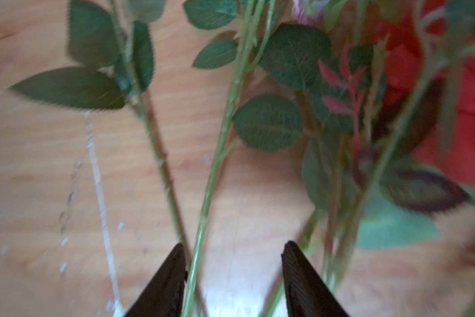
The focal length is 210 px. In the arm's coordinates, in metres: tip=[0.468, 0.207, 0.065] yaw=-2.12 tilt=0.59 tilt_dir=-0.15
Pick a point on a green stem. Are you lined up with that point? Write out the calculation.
Green stem: at (218, 146)
Going straight down, the gripper lands at: (250, 219)
Offset right in the image ~ -0.022 m
Offset up in the image ~ 0.045 m
Image right, in the arm's axes = (cos(yaw), sin(yaw)) = (cos(-2.12), sin(-2.12)) = (-0.522, -0.853)
Image up, in the arm's axes = (-sin(yaw), cos(yaw)) = (0.853, -0.522)
Move = offset right * image right + offset up * image up = -0.022 * (-0.522, -0.853) + 0.045 * (0.853, -0.522) = (0.050, -0.005) m
Target = tip + move = (0.468, 0.207) + (0.050, -0.005) = (0.518, 0.202) m
Length of the move = sqrt(0.050**2 + (-0.005)**2) = 0.050 m
Lined up (within 0.02 m)? 0.050 >= 0.02, so no
